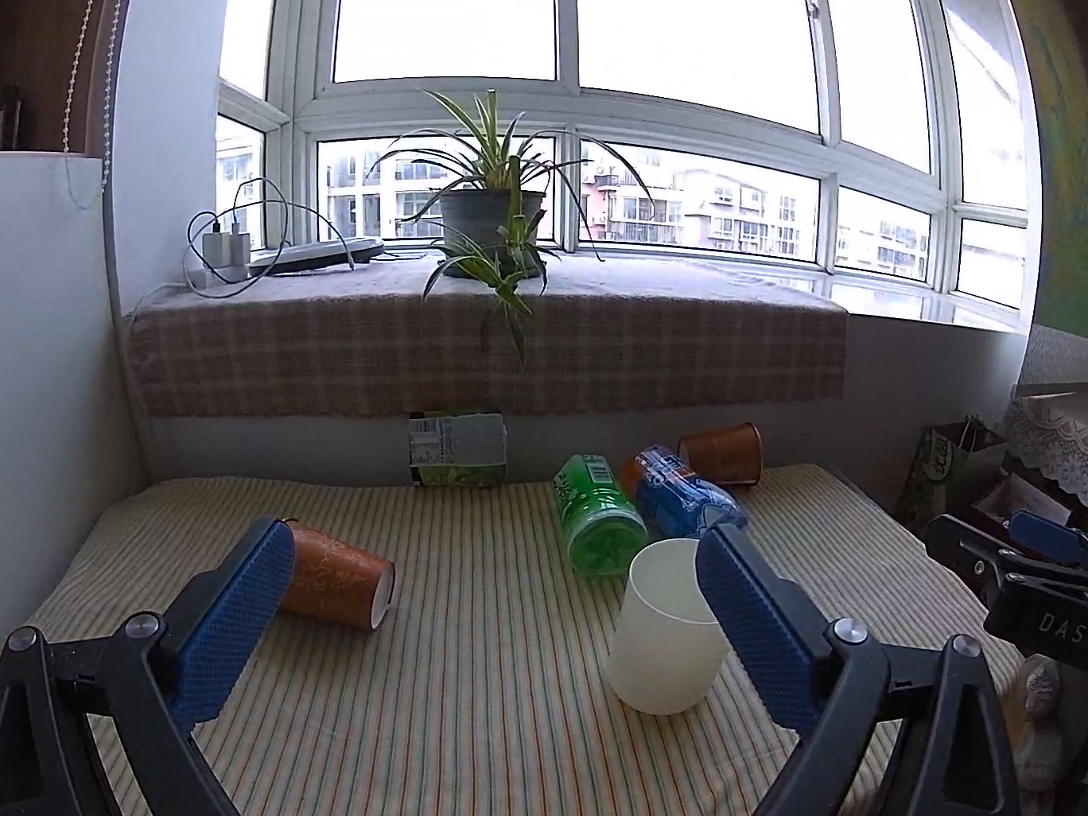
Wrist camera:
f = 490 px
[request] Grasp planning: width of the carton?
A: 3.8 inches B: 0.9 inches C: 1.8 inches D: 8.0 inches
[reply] A
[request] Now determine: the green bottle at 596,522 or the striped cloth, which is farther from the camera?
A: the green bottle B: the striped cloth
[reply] A
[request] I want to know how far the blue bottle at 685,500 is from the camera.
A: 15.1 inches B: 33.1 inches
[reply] A
